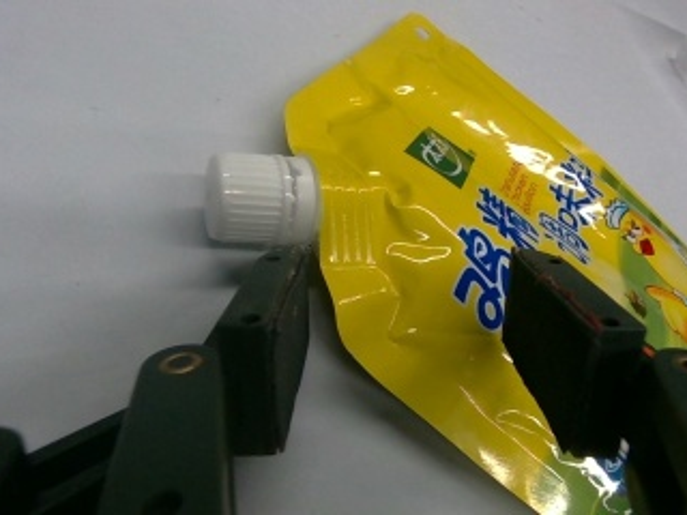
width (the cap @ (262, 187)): 24 millimeters
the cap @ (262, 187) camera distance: 99 millimeters
